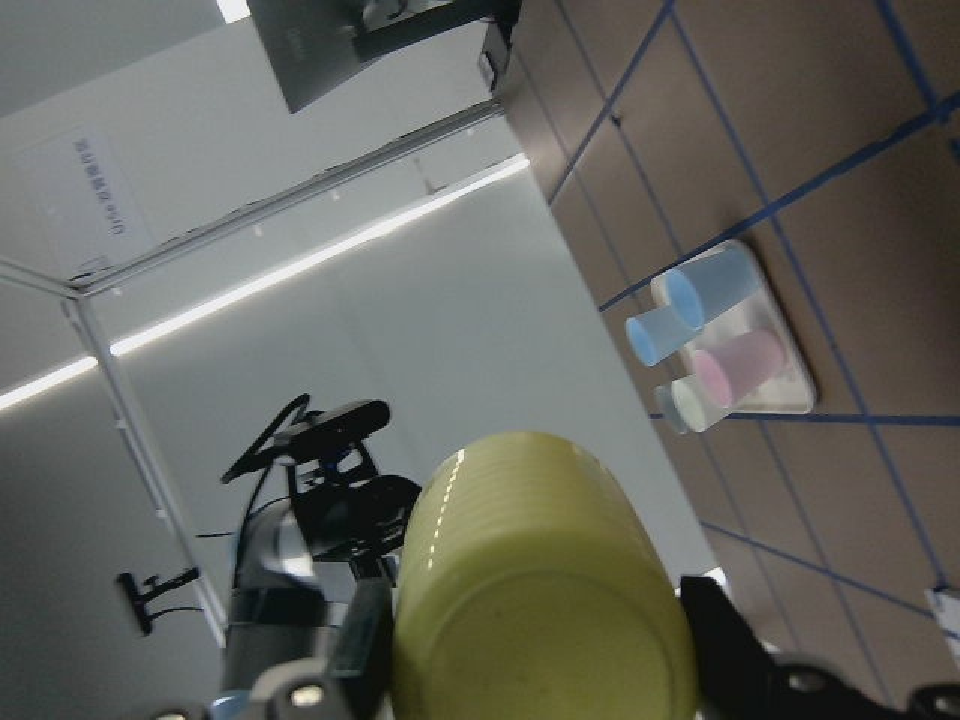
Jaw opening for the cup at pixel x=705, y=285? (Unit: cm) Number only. 6.7
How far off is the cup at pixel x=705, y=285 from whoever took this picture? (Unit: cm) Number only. 76.9
